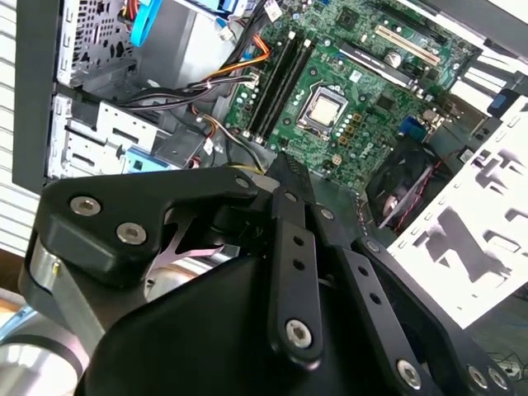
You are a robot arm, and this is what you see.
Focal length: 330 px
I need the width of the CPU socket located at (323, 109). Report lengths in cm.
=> 4.9 centimetres.
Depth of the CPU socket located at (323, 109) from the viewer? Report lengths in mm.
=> 441 millimetres.
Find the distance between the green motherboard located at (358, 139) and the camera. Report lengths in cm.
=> 46.5 centimetres.
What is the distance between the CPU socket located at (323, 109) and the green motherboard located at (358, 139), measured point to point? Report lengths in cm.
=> 6.9 centimetres.
